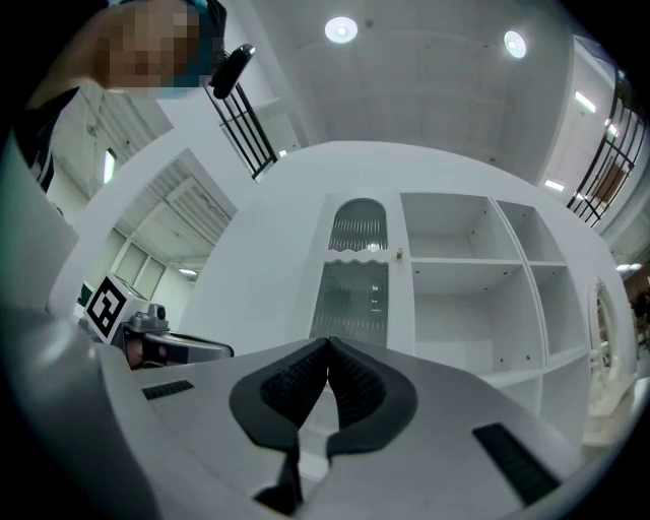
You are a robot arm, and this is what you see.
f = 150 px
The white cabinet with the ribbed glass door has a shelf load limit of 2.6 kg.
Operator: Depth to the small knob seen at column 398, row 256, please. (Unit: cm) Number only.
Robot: 39.2
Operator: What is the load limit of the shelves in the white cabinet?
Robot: 2.6 kg
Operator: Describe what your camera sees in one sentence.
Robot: A wide fisheye view shows my black gripper fingers in front of a white cabinet with a ribbed glass door and empty open compartments, with part of a person at the upper left and a black-and-white marker at the left.
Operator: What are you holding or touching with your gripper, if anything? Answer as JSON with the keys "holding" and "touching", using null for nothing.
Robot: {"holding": null, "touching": null}
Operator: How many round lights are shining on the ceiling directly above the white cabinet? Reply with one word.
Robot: Two
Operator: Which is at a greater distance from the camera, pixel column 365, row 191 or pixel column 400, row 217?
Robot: pixel column 365, row 191
